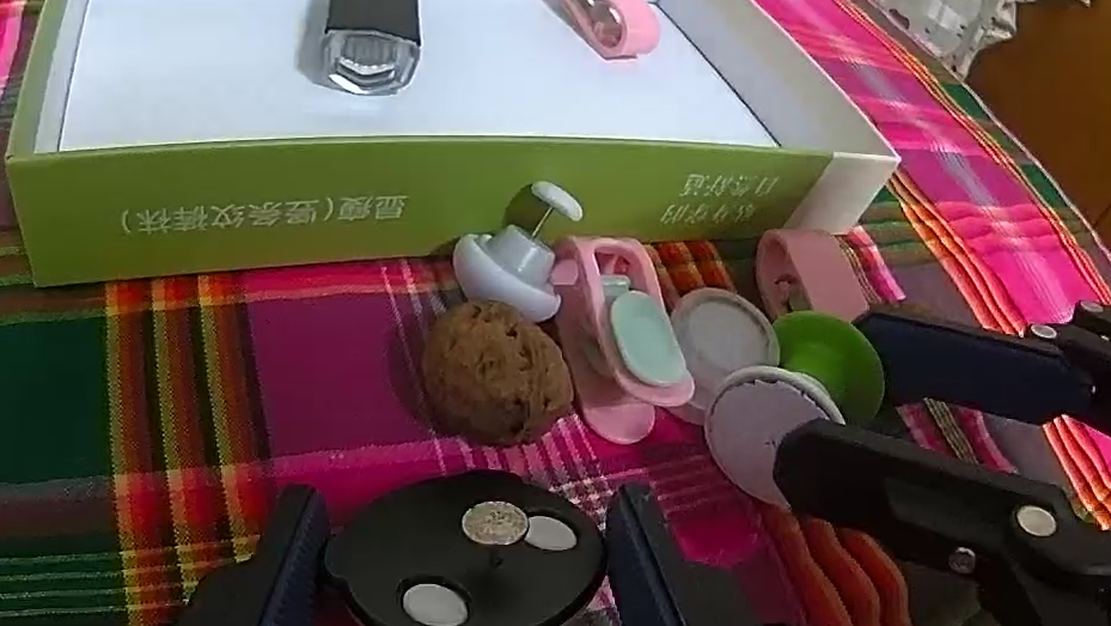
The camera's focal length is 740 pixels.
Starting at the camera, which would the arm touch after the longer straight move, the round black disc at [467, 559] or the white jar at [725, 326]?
The white jar
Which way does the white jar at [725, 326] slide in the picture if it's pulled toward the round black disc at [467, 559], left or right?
Left
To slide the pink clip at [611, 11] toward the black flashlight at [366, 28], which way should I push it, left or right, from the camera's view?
Left
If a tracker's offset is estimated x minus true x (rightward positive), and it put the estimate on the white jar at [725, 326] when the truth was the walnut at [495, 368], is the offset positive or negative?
Positive
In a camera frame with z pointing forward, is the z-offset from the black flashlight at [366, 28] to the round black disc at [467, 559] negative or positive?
Negative
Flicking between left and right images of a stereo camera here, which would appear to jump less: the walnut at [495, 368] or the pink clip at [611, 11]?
The pink clip
